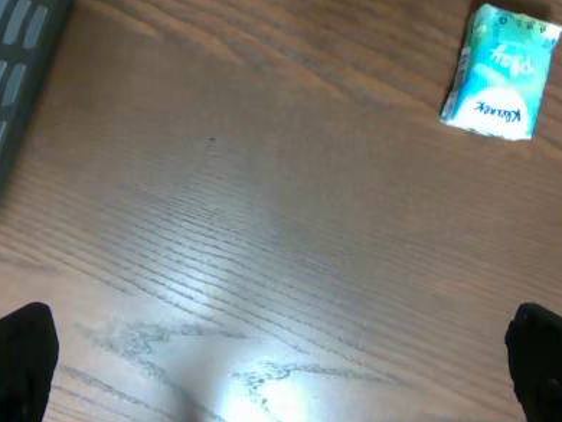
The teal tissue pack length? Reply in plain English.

Tip to tip, the teal tissue pack measures about 0.075 m.

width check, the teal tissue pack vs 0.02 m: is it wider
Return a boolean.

true

